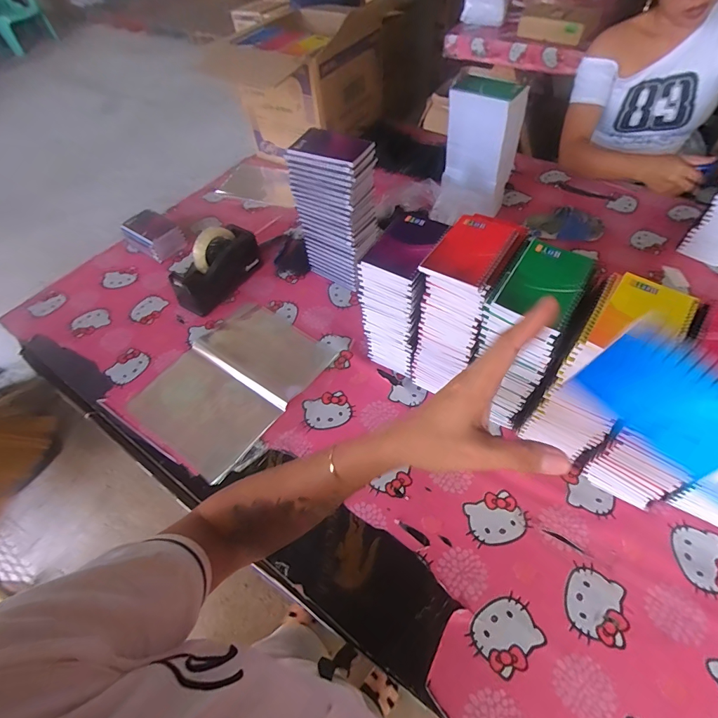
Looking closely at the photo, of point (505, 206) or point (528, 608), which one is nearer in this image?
point (528, 608)

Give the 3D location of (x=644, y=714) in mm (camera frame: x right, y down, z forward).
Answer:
(326, 406, 448)

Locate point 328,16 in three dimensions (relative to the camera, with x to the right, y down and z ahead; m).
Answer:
(-0.102, -1.122, 1.281)

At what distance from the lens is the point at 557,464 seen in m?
0.262

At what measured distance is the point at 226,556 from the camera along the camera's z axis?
372 millimetres

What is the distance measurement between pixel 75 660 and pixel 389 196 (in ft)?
3.050

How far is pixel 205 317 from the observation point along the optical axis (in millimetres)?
853

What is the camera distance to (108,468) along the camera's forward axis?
1.619 m

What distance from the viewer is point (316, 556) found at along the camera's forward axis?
56.8cm

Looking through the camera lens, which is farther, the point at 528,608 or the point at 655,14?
the point at 655,14

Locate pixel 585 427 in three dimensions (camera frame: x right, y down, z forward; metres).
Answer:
(0.313, 0.095, 0.541)

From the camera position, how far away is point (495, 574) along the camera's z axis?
0.539 meters

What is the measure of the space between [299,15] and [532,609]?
1.636m

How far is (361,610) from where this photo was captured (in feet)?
1.726

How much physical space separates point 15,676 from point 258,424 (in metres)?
0.509

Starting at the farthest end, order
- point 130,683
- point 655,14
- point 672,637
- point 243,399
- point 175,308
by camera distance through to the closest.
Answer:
point 655,14 > point 175,308 > point 243,399 > point 672,637 > point 130,683

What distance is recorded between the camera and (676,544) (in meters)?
0.547

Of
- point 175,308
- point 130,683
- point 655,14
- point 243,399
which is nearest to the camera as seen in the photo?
point 130,683

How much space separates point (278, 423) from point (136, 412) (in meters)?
0.281

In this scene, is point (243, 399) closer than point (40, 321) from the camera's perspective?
Yes

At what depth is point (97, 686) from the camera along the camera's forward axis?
0.686 feet

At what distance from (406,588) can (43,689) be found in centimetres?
43.4

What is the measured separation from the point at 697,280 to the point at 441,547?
806mm
